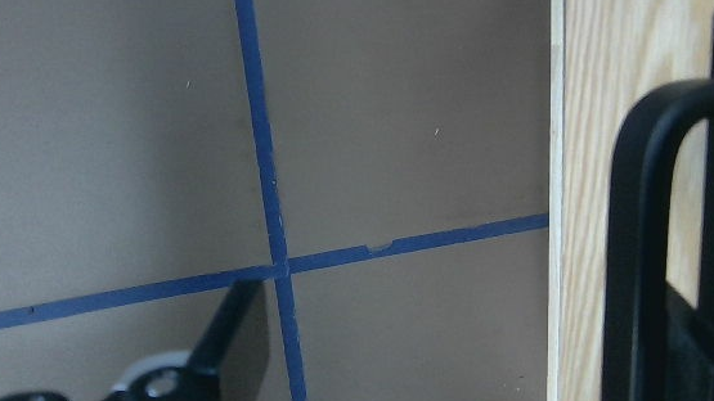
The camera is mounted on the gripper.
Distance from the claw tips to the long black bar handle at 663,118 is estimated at 7.1 cm.
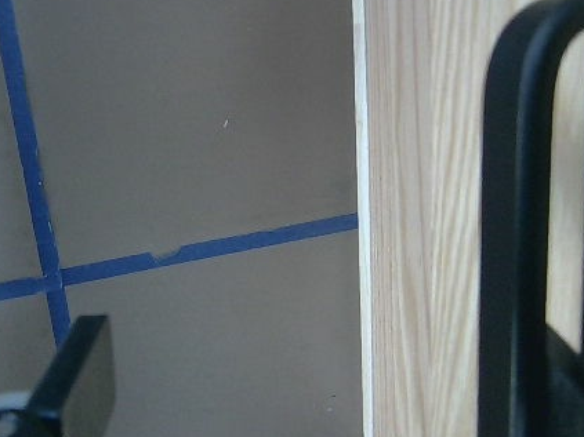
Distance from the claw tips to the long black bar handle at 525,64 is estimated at 8.3 cm.
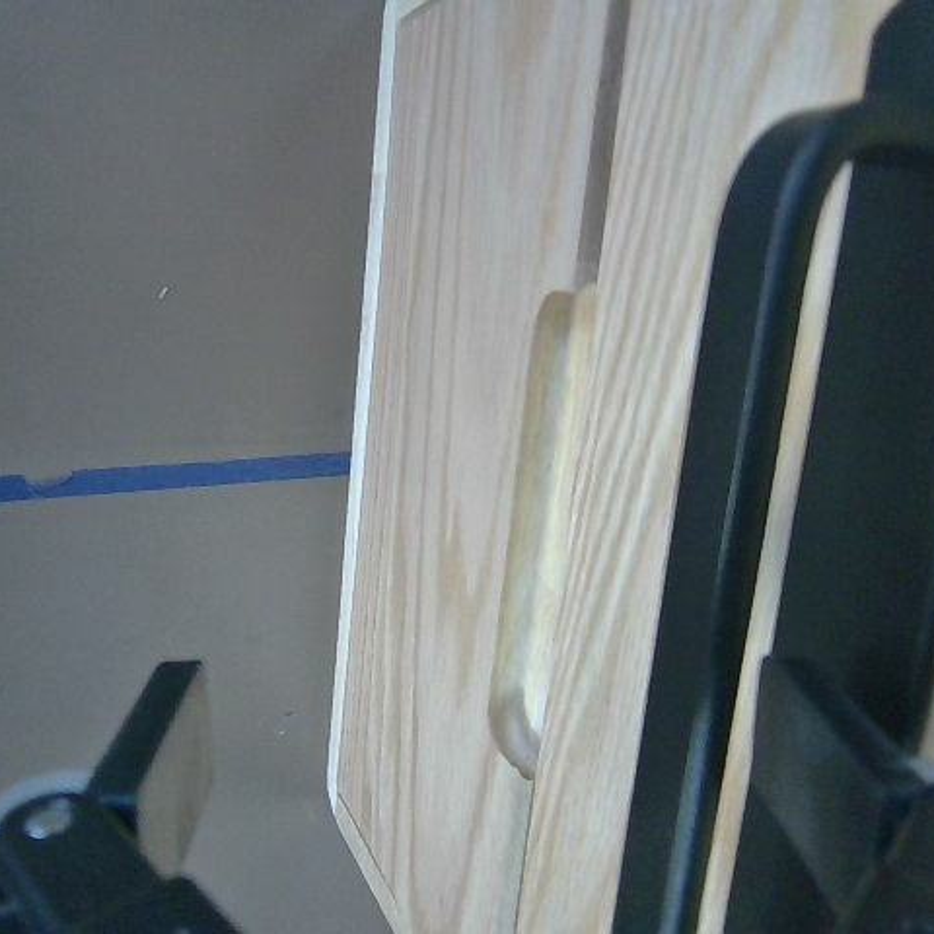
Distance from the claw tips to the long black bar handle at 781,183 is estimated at 9.3 cm.
